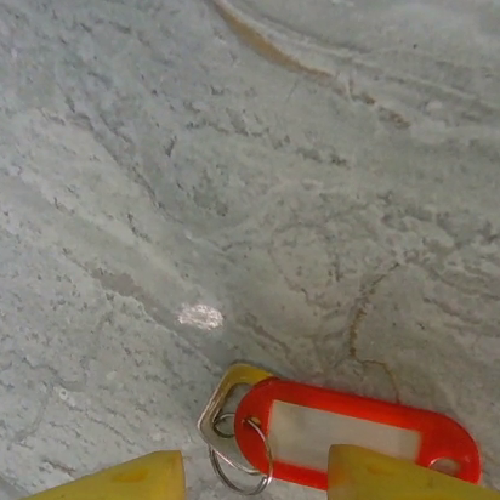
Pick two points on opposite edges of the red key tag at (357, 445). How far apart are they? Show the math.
Physical span: about 5.0 cm
Opposite edges: (234, 419), (480, 472)
Span in the image = sqrt((480 - 234)^2 + (472 - 419)^2) = 252 px
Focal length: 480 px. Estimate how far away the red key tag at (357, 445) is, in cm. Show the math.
Distance = focal length * physical span / span in the image = 480 * 5.0 / 252 = 9.5 cm
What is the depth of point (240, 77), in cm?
8.3
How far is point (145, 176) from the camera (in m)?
0.10
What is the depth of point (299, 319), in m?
0.09
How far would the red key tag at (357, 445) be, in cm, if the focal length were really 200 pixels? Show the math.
Distance = focal length * physical span / span in the image = 200 * 5.0 / 252 = 4.0 cm
